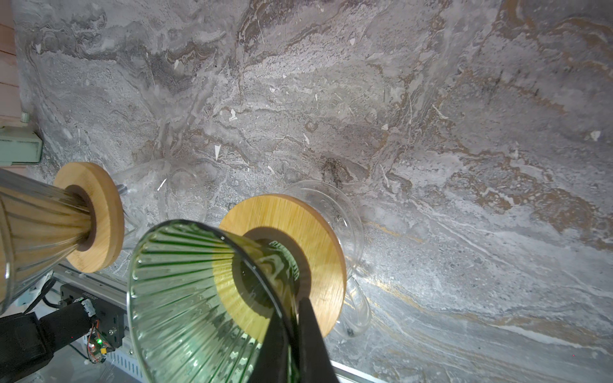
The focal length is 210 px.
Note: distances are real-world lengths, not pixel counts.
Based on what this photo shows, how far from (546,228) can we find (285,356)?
233mm

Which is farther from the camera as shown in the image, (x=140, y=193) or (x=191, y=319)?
(x=140, y=193)

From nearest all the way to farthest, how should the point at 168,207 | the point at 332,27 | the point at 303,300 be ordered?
1. the point at 303,300
2. the point at 332,27
3. the point at 168,207

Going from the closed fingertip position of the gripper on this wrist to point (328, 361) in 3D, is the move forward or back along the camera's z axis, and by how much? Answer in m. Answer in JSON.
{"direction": "back", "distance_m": 0.033}

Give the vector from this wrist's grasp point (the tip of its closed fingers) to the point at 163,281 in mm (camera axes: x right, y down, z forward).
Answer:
(-71, -1, 26)

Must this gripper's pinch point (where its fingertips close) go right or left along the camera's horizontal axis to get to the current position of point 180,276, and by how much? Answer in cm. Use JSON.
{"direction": "left", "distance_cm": 6.5}

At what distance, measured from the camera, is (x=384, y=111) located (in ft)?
0.679

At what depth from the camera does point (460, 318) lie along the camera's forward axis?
0.198 metres

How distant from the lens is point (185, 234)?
4.23 inches

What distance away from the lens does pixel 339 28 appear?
21.5 centimetres

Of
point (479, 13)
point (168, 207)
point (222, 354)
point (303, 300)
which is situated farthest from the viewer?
point (168, 207)

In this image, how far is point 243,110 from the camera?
0.265m

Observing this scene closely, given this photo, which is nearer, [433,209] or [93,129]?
[433,209]

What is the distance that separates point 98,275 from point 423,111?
594mm

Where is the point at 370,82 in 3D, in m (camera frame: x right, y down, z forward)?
(0.077, -0.096, 0.209)

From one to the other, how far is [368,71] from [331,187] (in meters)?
0.113

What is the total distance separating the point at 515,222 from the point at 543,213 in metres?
0.018

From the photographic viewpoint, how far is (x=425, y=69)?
19.2 centimetres

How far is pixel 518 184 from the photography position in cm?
17.5

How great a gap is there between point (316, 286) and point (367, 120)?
0.515 ft

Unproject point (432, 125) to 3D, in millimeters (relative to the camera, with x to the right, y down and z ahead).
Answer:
(128, -52, 193)

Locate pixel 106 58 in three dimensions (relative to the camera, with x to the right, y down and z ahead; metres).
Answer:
(-0.307, -0.201, 0.354)

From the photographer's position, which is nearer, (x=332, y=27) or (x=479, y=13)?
(x=479, y=13)

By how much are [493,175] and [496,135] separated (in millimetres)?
31

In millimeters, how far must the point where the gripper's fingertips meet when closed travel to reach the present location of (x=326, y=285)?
41

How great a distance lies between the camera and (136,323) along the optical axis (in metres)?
0.113

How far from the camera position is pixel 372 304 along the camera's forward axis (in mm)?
227
